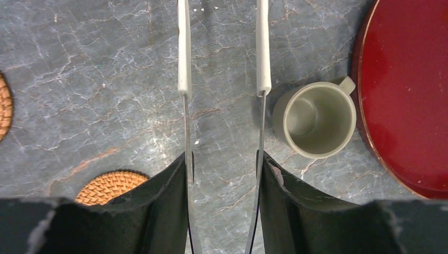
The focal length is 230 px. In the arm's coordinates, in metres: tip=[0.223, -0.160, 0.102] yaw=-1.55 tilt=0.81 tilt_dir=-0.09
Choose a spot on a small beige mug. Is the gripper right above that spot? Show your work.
Small beige mug: at (316, 119)
Going straight down, the gripper lands at: (215, 138)
Error right in the image ≈ 0.106 m
Error up in the image ≈ 0.019 m
Image right, in the arm's axes = (cos(yaw), sin(yaw)) = (cos(-1.55), sin(-1.55)) = (0.021, -1.000)
Image up, in the arm's axes = (-sin(yaw), cos(yaw)) = (1.000, 0.021)
Move = error right × image right + error up × image up = 0.106 × (0.021, -1.000) + 0.019 × (1.000, 0.021) = (0.021, -0.106) m
New position = tip + move = (0.223, -0.160) + (0.021, -0.106) = (0.244, -0.266) m
Distance to move = √(0.021² + (-0.106)²) = 0.108 m
Lined up (within 0.02 m)? 0.108 ≥ 0.02, so no
